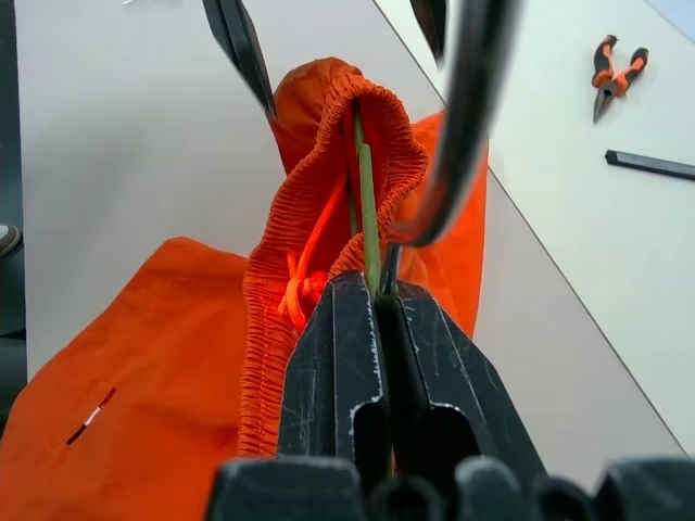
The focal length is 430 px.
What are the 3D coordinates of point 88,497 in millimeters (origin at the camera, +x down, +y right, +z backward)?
(131, -138, -229)

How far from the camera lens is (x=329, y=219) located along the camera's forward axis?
13.9cm

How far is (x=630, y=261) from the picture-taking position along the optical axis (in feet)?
1.151

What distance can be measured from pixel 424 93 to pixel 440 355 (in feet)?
1.398

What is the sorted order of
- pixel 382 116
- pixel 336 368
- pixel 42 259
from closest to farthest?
pixel 336 368 < pixel 382 116 < pixel 42 259

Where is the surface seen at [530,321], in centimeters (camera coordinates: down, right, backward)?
(4.8, 13.7, -31.6)

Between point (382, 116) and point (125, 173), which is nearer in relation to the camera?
point (382, 116)

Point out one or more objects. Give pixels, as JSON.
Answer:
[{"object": "wire hanger", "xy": [369, 212]}]

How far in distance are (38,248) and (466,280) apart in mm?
317

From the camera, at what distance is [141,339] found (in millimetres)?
274

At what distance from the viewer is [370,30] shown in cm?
50.2

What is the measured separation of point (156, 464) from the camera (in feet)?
0.787

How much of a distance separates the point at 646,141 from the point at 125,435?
0.509 meters

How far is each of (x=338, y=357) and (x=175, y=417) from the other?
0.227 m

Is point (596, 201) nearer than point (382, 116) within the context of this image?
No

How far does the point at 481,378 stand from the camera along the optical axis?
0.211ft

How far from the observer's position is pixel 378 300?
0.277 ft

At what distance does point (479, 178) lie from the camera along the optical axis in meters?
0.364
